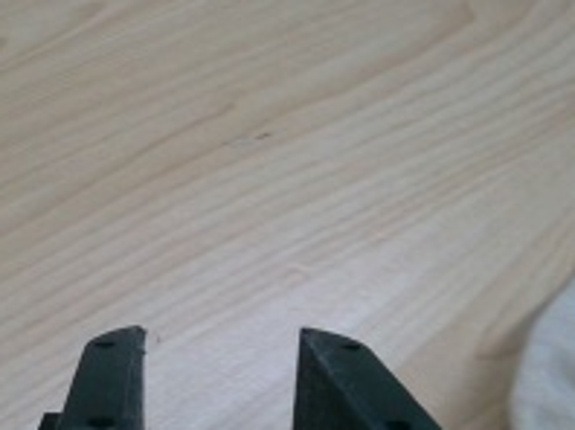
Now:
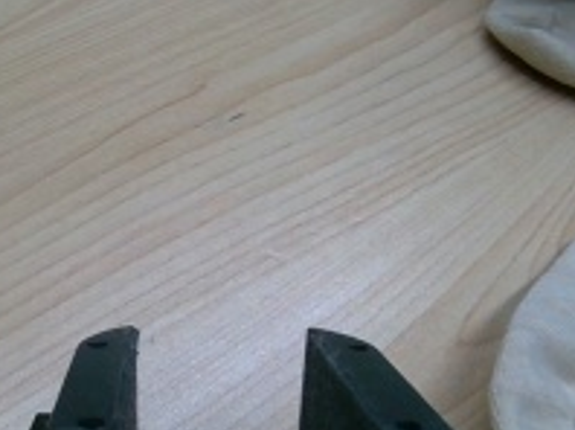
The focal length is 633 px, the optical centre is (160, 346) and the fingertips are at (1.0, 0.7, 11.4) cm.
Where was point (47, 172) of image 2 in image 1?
[83, 186]
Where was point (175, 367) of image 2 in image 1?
[206, 374]
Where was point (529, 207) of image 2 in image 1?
[547, 228]
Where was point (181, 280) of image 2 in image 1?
[211, 291]
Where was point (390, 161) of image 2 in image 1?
[412, 180]
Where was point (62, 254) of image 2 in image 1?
[97, 264]
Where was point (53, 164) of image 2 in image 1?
[88, 177]
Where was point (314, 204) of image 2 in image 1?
[339, 221]
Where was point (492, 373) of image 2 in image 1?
[511, 385]
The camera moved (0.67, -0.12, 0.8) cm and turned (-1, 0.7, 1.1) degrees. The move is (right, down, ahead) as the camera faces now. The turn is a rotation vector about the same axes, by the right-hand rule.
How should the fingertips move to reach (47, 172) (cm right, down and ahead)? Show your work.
Same point in image 1: (83, 186)
Lens distortion: small
Without the rotation = (83, 186) rotated by (1, -0.7, -1.1) degrees = (72, 176)
Disparity in x = 72 - 47 = 25 px
Pixels from centre = 72 - 160 = -88 px
Depth = (focal length × move right - pixels from centre × move ahead) / disparity = (633 × 0.67 - (-88) × 0.8) / 25 = (424.11 - (-70.4)) / 25 = 494.51 / 25 = 19.8 cm
Right of the camera = (x - centre x) × depth / focal length = (47 - 160) × 19.8 / 633 = -3.5 cm
Down from the camera = (y - centre y) × depth / focal length = (172 - 346) × 19.8 / 633 = -5.4 cm
From the fingertips = (right, down, depth) - fingertips = (-3.5, -5.4, 19.8) - (1.0, 0.7, 11.4) = (-4.5, -6.1, 8.4) cm
Is that point where the fingertips would close? no
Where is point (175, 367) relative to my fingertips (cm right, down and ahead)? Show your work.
Same point in image 1: (206, 374)
Lens distortion: small
Without the rotation = (206, 374) rotated by (1, -0.7, -1.1) degrees = (199, 362)
Disparity in x = 199 - 175 = 24 px
Pixels from centre = 199 - 160 = 39 px
Depth = (focal length × move right - pixels from centre × move ahead) / disparity = (633 × 0.67 - 39 × 0.8) / 24 = (424.11 - 31.2) / 24 = 392.91 / 24 = 16.4 cm
Right of the camera = (x - centre x) × depth / focal length = (175 - 160) × 16.4 / 633 = 0.4 cm
Down from the camera = (y - centre y) × depth / focal length = (367 - 346) × 16.4 / 633 = 0.5 cm
From the fingertips = (right, down, depth) - fingertips = (0.4, 0.5, 16.4) - (1.0, 0.7, 11.4) = (-0.6, -0.2, 5.0) cm
Is that point where the fingertips would close? no
